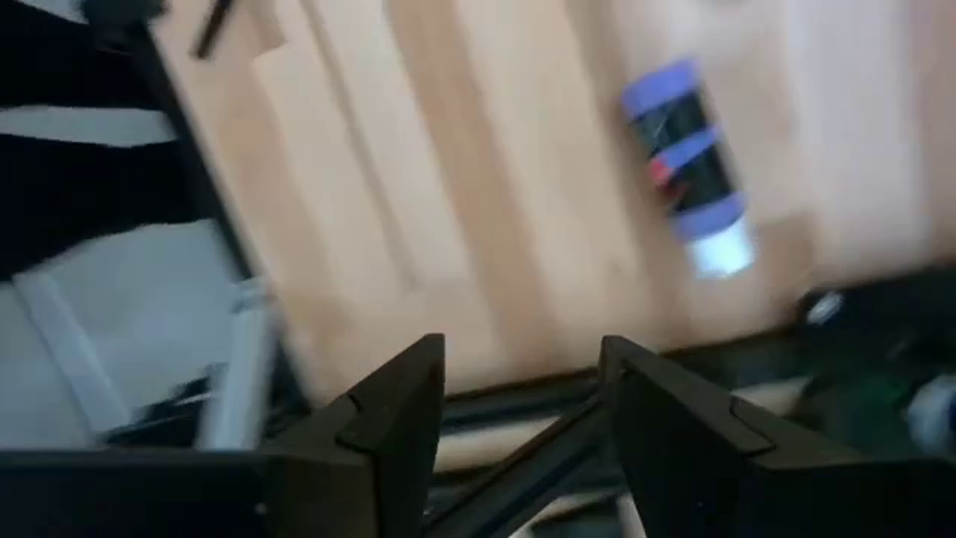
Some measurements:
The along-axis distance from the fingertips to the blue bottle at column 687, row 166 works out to 12.4 cm.
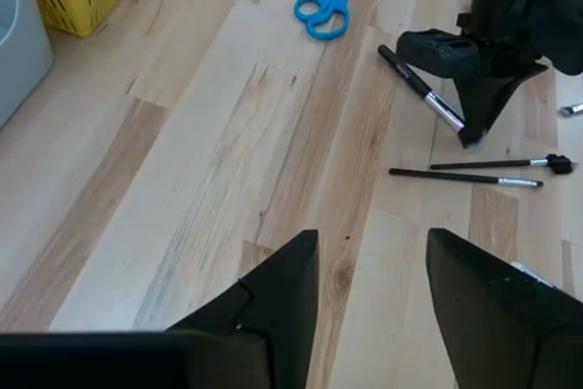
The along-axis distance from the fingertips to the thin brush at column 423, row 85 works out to 31.4 cm.
